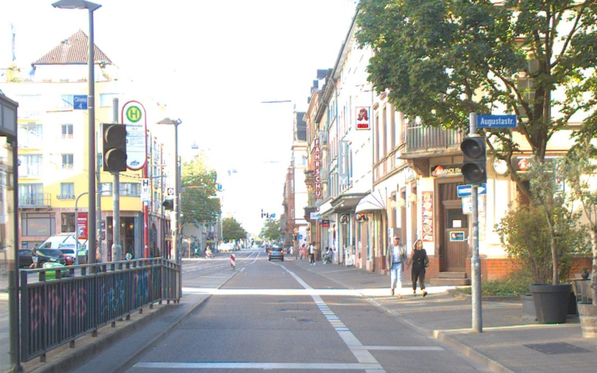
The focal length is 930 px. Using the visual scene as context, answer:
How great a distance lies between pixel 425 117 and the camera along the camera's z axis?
28.2m

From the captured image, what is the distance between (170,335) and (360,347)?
3377 mm

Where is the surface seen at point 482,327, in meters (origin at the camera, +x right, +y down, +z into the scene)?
(3.07, 2.24, 15.48)

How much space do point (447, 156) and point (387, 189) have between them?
10088 mm

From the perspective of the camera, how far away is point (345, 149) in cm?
6006

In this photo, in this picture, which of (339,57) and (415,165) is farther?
(339,57)

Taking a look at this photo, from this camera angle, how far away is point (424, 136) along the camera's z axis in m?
31.2

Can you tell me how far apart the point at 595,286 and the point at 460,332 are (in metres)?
3.79

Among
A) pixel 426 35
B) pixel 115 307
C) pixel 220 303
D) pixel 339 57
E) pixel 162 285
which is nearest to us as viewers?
pixel 115 307

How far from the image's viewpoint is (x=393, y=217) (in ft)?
131

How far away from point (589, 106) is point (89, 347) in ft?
61.5

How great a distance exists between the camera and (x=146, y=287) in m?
17.5

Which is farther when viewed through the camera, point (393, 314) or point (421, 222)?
point (421, 222)

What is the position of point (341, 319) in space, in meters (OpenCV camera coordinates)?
(0.89, 2.59, 19.01)

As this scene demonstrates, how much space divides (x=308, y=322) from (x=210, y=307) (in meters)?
4.69

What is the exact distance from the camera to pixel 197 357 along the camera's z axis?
12.3m

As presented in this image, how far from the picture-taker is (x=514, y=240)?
18525 mm

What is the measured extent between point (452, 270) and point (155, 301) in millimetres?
13992

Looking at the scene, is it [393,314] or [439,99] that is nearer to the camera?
[393,314]

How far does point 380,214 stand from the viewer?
143ft

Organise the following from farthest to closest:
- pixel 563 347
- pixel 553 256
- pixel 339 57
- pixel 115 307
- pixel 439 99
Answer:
pixel 339 57, pixel 439 99, pixel 553 256, pixel 115 307, pixel 563 347

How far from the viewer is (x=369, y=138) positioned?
49.1 meters

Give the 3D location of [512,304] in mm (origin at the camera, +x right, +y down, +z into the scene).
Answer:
(5134, 2692, 22299)
